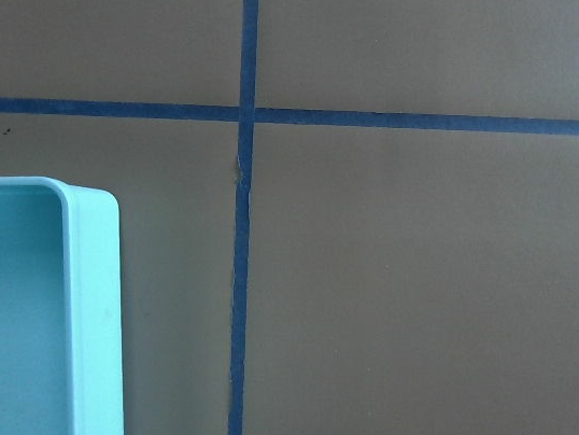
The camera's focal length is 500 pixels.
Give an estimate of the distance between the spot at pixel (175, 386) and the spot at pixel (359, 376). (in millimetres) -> approx. 129 millimeters
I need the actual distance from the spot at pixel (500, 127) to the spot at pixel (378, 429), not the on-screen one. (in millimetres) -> approx. 228 millimeters
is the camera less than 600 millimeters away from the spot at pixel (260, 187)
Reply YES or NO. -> YES
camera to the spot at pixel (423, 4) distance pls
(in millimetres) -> approx. 337 millimeters
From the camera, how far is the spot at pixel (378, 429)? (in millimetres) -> approx. 357 millimeters
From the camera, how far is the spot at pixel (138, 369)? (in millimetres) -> approx. 350 millimeters
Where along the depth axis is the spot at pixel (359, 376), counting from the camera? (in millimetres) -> approx. 354 millimeters
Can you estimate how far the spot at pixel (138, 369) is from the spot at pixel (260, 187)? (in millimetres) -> approx. 153 millimeters
